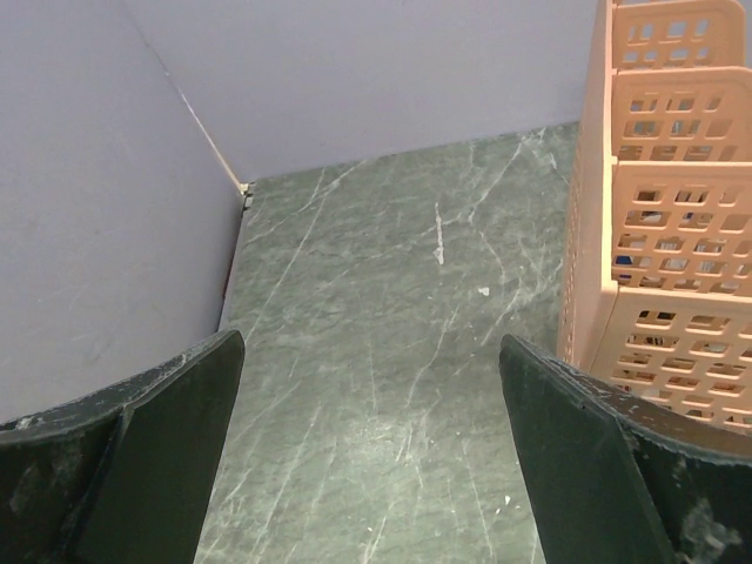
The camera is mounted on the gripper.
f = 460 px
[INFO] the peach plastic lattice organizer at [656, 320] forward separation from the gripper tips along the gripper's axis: 4.4 cm
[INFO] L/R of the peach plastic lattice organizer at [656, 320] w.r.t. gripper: right
